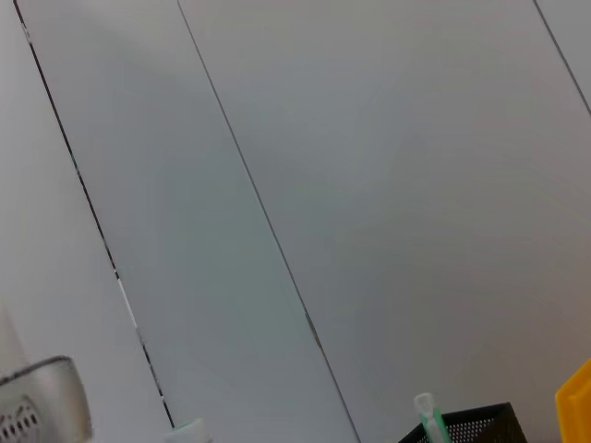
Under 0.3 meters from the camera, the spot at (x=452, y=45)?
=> No.
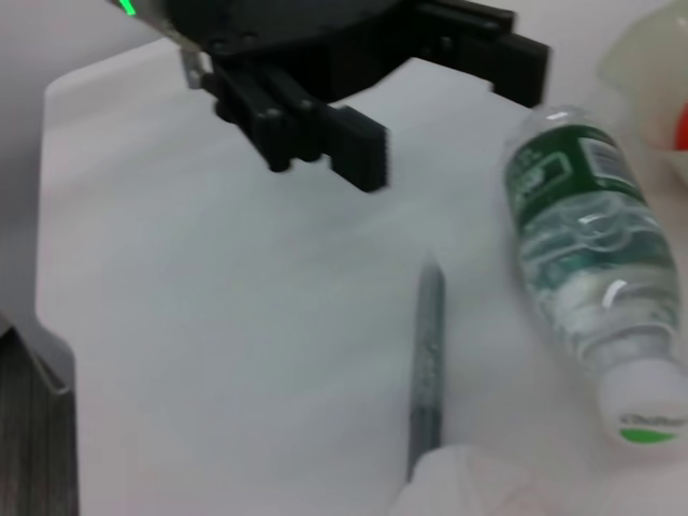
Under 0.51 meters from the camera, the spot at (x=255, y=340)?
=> Yes.
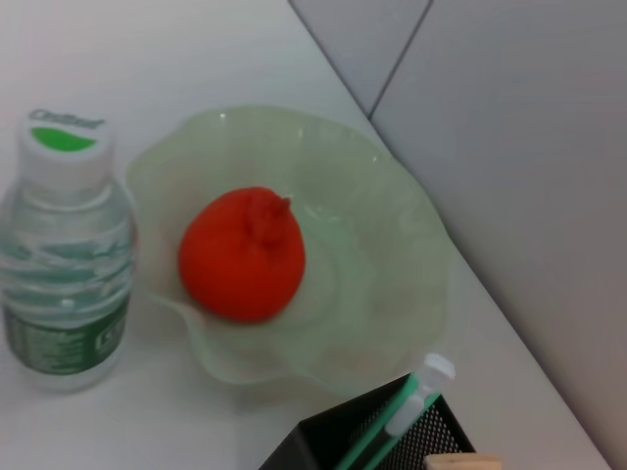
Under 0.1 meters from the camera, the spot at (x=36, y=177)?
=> No.
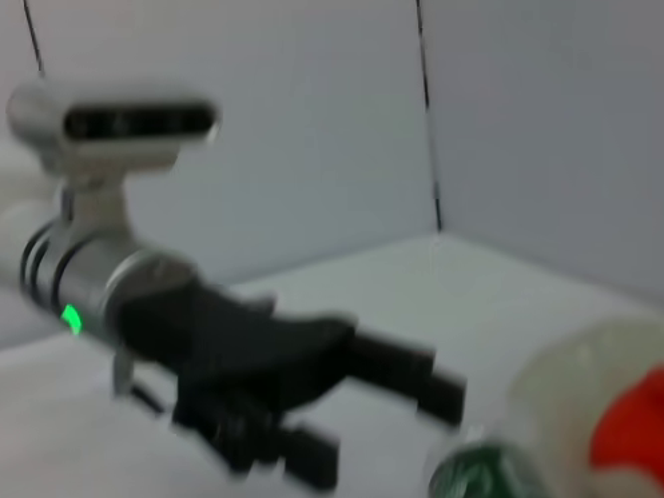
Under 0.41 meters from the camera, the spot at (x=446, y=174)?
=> No.
